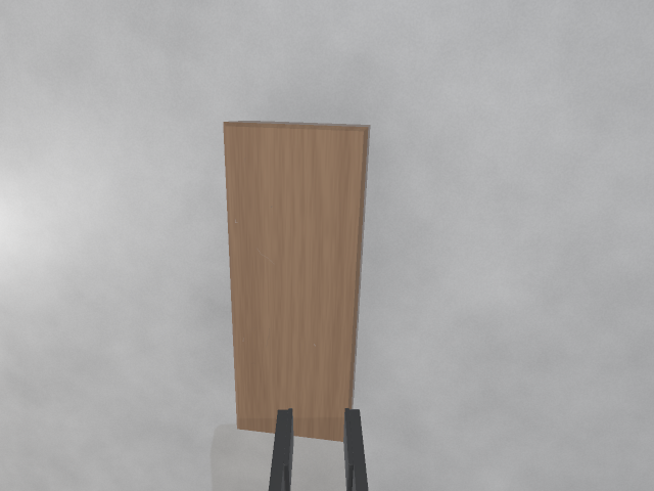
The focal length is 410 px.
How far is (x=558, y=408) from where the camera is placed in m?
0.200

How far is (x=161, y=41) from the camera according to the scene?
0.172 meters

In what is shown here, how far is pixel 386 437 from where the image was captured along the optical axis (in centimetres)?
21.8

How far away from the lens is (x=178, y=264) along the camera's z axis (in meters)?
0.203

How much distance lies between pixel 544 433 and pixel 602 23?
0.602ft

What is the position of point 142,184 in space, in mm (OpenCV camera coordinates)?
(-86, -28, 192)

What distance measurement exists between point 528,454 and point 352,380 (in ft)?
0.364

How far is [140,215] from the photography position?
0.197m

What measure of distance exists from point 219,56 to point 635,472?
27.8cm

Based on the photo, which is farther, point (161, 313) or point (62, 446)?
point (62, 446)

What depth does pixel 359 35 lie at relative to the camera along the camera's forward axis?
16.2cm

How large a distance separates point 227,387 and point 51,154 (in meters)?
0.144

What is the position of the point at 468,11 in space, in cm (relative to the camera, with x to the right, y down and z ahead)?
(5.3, -8.8, 15.4)

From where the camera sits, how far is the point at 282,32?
165 mm

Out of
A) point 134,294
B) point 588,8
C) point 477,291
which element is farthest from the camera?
point 134,294

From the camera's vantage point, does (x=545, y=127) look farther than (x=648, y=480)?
No

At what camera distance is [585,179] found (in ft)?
0.548
